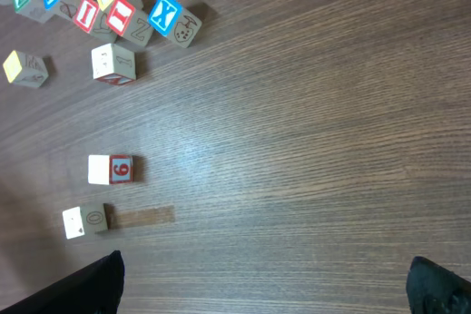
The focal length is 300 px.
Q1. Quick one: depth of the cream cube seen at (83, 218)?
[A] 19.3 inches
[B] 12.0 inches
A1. B

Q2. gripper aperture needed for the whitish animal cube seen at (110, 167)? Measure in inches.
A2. 1.1 inches.

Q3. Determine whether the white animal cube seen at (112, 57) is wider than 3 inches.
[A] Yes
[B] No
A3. B

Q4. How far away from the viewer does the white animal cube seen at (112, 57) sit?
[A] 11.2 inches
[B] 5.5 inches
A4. A

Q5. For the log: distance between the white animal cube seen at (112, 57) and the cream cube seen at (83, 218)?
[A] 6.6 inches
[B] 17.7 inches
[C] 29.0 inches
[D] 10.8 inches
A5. A

